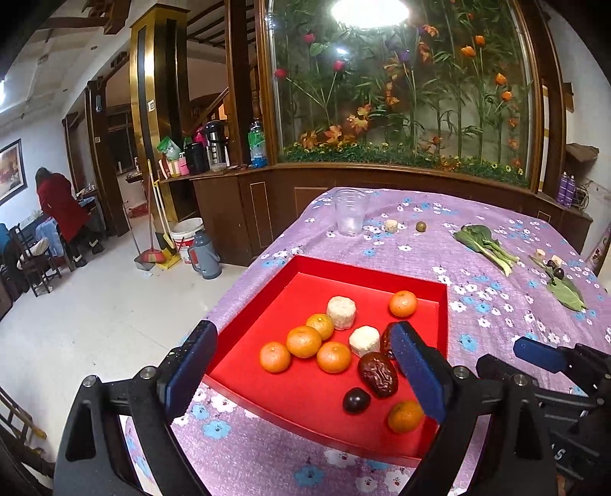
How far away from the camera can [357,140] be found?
127.1 centimetres

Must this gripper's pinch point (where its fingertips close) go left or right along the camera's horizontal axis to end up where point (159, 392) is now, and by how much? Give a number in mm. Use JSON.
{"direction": "left", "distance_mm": 48}

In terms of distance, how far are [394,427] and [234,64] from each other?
182.6cm

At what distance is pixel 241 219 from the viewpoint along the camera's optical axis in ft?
5.094

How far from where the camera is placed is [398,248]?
1.392 feet

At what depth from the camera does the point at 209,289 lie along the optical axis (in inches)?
61.79

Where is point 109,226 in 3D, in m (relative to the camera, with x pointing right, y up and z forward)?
(-2.949, 0.470, 2.621)

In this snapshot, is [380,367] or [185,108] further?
[185,108]

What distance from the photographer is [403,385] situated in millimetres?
196

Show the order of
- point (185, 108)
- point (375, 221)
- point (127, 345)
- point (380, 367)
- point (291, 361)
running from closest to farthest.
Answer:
point (380, 367) → point (291, 361) → point (375, 221) → point (127, 345) → point (185, 108)

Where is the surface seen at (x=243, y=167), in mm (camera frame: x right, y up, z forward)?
(-413, 609, 1474)

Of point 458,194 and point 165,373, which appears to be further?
point 458,194

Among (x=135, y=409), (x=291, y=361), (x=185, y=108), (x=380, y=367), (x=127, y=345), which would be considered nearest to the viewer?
(x=135, y=409)

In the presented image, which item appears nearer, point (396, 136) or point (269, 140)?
point (396, 136)

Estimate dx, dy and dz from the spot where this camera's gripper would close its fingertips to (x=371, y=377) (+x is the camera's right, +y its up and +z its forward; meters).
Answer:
(0.062, -0.077, 0.061)

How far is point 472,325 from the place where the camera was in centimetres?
24.6

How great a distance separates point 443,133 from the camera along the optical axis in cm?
108.4

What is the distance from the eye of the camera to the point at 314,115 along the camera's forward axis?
126.9 cm

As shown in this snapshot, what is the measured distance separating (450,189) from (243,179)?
4.211 ft

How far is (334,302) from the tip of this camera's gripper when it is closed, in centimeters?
14.7

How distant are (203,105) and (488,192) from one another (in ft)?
7.576

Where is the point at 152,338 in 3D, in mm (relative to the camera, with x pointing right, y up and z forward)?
(-947, -506, 1179)

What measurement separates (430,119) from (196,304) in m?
1.900

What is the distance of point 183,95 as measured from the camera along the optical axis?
1.538 meters

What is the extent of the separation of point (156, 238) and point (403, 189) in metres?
2.252

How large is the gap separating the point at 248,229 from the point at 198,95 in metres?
1.445

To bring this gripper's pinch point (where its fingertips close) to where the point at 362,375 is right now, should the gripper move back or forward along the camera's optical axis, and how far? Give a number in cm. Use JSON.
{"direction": "forward", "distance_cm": 6.8}
